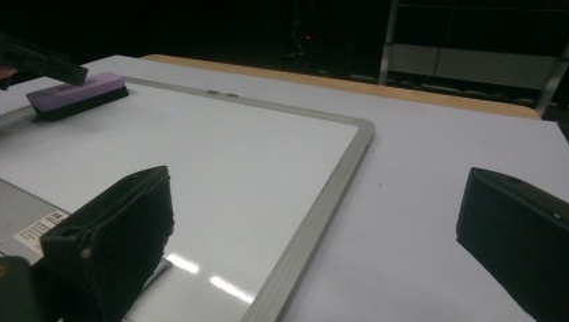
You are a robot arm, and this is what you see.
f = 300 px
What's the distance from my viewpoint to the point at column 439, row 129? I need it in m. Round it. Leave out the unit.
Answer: 0.34
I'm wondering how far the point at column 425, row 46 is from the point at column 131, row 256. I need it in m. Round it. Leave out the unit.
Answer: 1.86
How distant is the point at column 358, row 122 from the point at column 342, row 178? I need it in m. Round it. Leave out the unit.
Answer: 0.11
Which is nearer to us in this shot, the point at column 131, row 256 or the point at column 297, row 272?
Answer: point at column 131, row 256
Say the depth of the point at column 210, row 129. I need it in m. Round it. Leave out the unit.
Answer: 0.34
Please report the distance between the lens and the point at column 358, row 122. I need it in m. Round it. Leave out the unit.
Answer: 0.34
